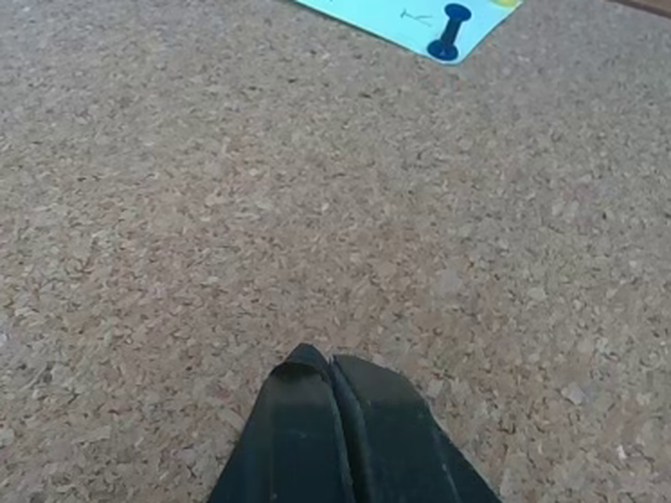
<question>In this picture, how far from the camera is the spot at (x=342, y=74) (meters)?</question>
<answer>The depth is 0.178 m.</answer>
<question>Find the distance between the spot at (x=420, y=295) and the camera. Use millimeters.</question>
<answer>128 mm or so.</answer>
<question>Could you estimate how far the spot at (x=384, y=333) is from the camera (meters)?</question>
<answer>The camera is 0.120 m from the spot at (x=384, y=333).</answer>
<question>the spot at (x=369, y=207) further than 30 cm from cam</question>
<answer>No</answer>
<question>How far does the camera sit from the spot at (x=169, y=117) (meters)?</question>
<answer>Roughly 0.155 m.</answer>
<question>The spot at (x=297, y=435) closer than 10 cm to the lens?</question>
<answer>Yes</answer>
